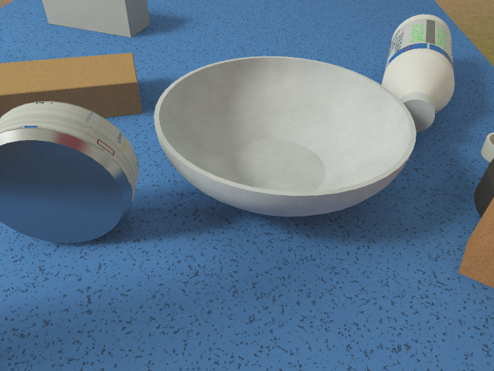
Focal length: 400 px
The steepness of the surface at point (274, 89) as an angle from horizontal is 49°.
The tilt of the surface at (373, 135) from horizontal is 48°.
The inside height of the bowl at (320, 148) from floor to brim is 2.0 inches.
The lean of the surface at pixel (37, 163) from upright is 0°.
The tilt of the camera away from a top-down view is 49°.
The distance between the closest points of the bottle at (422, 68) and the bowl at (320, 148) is 0.7 inches.
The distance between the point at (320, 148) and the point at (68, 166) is 7.7 inches.
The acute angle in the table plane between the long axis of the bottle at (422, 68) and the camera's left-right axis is 70°.
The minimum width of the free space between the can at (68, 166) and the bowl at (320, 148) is 0.7 inches.
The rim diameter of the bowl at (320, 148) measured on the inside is 6.7 inches.
